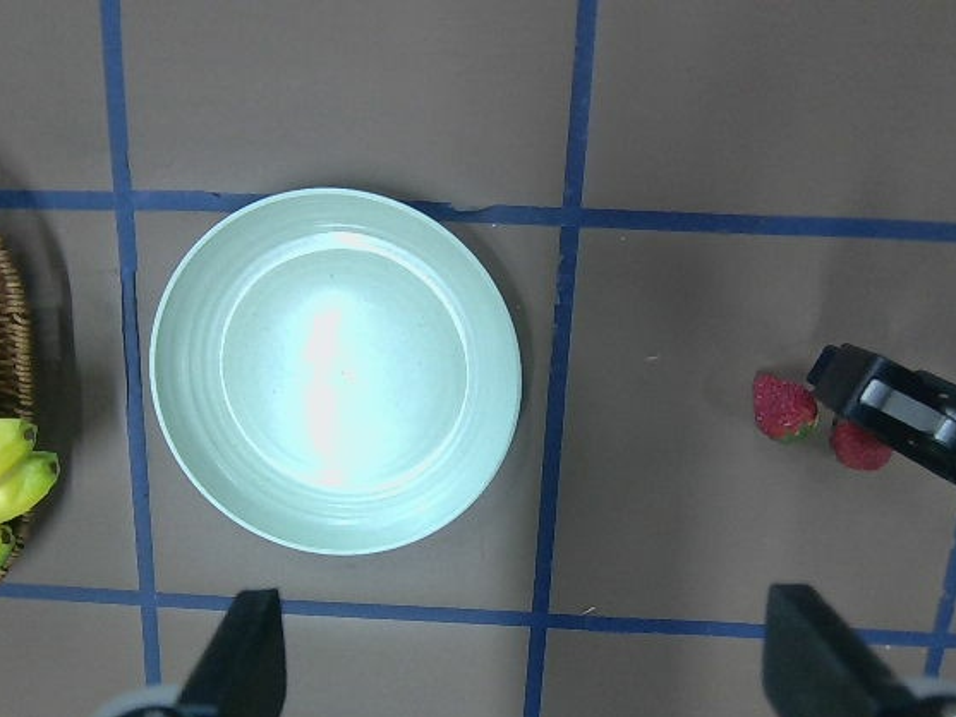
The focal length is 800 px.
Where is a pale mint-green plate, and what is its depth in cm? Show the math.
Location: (335, 355)
Opposite edges: (151, 371), (519, 371)
Apparent size = 519 - 151 = 368 px
Actual size ≈ 19.2 cm
Depth = focal length × actual size / apparent size = 800 × 19.2 / 368 = 41.7 cm
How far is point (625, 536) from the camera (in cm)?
46.5
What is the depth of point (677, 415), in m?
0.445
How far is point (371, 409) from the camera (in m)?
0.441
